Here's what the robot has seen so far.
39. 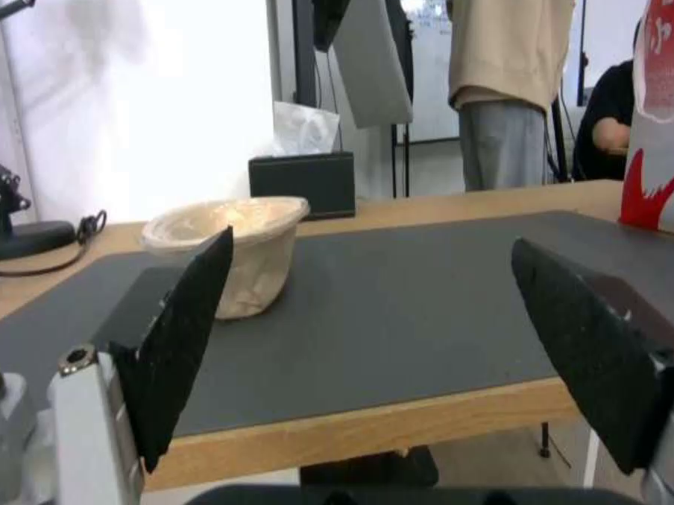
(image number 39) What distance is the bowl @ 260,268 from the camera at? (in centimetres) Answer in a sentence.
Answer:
Its depth is about 31.8 cm.
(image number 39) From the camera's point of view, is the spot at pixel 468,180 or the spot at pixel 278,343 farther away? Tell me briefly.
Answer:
The spot at pixel 468,180, I'd say.
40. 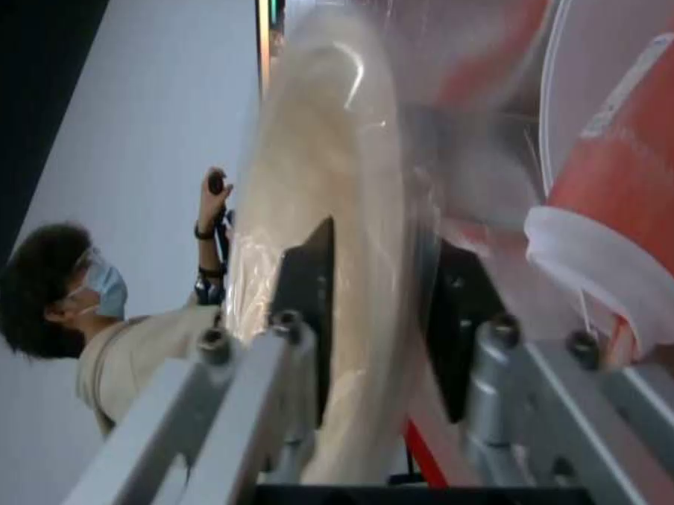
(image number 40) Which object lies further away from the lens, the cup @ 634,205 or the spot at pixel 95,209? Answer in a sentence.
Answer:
The more distant is the spot at pixel 95,209.
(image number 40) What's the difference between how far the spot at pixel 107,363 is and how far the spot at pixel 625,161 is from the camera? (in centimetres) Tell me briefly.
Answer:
Something like 64.1 cm.
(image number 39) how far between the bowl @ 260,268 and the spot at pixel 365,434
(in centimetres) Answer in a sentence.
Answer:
It's about 14.0 cm.
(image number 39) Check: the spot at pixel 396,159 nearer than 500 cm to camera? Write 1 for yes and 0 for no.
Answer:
1
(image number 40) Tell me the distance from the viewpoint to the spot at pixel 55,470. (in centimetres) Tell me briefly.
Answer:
Roughly 231.0 cm from the viewpoint.
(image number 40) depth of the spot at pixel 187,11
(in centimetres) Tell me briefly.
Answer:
366.8 cm or so.
